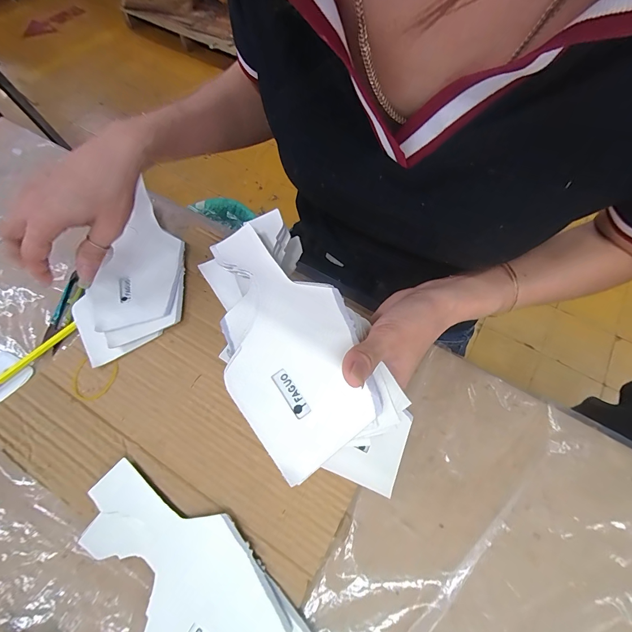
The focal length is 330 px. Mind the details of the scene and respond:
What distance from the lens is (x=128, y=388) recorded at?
1.043ft

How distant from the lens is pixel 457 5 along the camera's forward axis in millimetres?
154

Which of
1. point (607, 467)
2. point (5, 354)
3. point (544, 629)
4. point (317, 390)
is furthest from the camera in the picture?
point (5, 354)

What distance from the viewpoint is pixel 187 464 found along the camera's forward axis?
0.289 meters

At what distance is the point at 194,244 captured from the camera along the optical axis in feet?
1.263

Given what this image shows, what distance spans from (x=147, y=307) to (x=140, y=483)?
165 mm

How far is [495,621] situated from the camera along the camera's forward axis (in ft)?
0.793

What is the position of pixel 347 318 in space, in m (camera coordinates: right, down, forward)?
(0.022, 0.002, 0.234)

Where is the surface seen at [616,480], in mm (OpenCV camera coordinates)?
(256, 140, 281)

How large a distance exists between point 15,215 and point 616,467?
548 millimetres

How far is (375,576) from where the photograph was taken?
9.65 inches

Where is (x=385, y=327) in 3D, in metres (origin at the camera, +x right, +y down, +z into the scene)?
(0.047, 0.007, 0.221)

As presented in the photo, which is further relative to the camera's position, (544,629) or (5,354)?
(5,354)

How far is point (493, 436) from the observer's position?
0.299 meters

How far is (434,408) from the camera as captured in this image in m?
0.312

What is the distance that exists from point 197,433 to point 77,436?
0.345ft

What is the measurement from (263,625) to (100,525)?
0.481ft

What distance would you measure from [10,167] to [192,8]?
208.1 centimetres

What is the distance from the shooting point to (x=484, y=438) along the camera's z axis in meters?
0.299

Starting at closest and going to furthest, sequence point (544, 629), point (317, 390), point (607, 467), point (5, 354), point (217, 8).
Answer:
point (317, 390) < point (544, 629) < point (607, 467) < point (5, 354) < point (217, 8)

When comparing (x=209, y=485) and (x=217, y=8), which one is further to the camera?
(x=217, y=8)

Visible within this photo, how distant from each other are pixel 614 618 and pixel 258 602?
10.24 inches

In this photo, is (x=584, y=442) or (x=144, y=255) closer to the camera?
(x=584, y=442)
